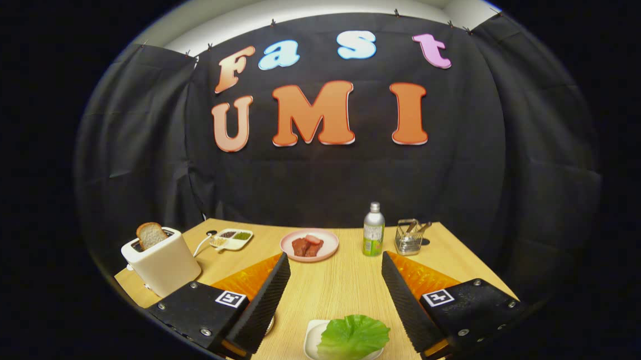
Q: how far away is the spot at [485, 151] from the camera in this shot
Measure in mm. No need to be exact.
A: Around 581 millimetres.
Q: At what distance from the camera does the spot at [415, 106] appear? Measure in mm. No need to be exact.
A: Around 638 millimetres.
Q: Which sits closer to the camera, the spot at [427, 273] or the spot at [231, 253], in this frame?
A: The spot at [427, 273].
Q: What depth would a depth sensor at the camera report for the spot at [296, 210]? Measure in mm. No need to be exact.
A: Around 872 millimetres.
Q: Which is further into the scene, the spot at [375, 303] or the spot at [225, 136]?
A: The spot at [225, 136].
